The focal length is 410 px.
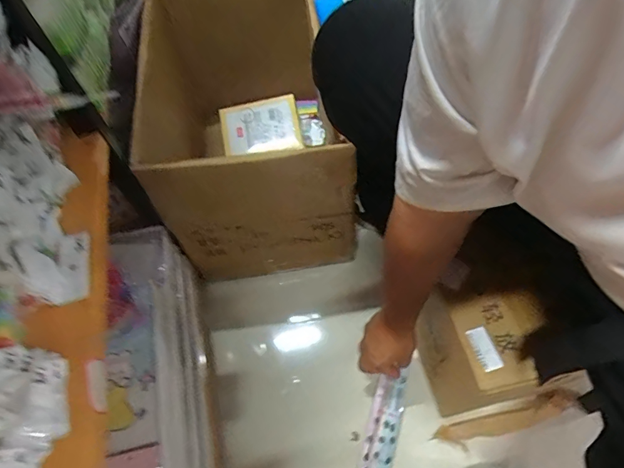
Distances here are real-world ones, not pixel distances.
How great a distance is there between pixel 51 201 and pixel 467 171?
427 millimetres

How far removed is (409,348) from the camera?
0.631 meters

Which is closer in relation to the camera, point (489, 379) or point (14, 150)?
point (14, 150)

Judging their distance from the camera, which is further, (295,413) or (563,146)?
(295,413)

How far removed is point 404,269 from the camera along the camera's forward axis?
0.499 metres

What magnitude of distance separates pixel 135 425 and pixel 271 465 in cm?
30.2

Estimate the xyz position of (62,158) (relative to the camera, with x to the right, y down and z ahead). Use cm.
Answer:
(-27.6, -8.3, 45.6)

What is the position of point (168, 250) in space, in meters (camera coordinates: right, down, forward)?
(-0.237, 0.027, 0.679)

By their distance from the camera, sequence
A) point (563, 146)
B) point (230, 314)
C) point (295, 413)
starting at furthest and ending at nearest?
point (230, 314) > point (295, 413) > point (563, 146)

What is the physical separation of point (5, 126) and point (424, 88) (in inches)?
15.20

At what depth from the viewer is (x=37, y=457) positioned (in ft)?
1.077

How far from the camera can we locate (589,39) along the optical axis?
0.211 metres

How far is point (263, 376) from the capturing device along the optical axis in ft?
2.520

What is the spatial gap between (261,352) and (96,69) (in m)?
0.544

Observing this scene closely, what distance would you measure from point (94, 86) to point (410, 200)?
432 mm

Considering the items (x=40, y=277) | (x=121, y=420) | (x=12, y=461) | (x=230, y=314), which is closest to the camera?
(x=12, y=461)

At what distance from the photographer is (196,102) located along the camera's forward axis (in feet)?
3.027

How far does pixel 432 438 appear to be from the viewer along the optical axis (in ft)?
2.312

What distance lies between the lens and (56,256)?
16.40 inches

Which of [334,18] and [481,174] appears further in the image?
[334,18]

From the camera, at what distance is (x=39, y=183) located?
0.430 meters

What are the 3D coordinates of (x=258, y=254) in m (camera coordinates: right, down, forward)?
(-0.101, 0.038, 0.775)

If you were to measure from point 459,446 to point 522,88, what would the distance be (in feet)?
2.099
